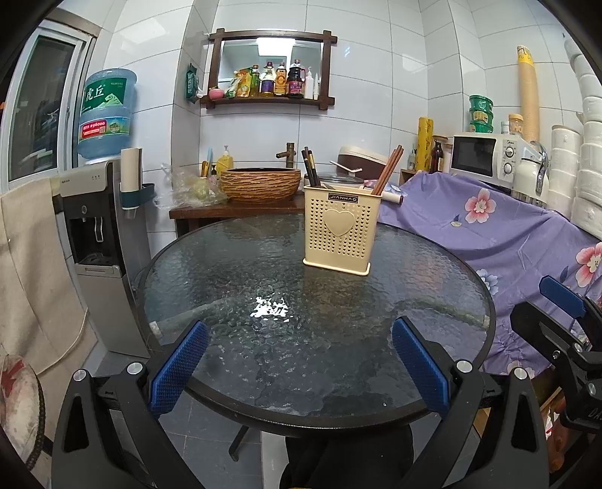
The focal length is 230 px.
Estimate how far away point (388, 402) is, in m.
0.186
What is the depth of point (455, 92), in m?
0.896
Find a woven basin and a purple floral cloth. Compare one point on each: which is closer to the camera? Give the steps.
Woven basin: at (260, 182), depth ≈ 91.3 cm
Purple floral cloth: at (497, 230), depth ≈ 61.4 cm
Comparison: 61.4 < 91.3
Closer: purple floral cloth
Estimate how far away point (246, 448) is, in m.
0.595
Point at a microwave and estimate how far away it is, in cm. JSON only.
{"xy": [485, 154], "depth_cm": 74.0}
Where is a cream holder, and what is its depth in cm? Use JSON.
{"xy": [339, 230], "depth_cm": 41.6}
